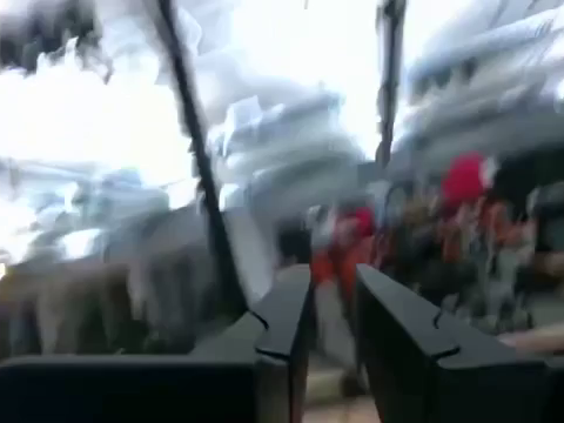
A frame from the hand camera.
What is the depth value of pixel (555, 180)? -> 3.034 metres
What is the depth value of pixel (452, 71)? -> 3.275 metres
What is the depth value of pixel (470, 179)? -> 2.914 metres
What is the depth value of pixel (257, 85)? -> 3.108 metres
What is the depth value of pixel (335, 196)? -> 3.404 metres
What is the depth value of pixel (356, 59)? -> 3.069 metres
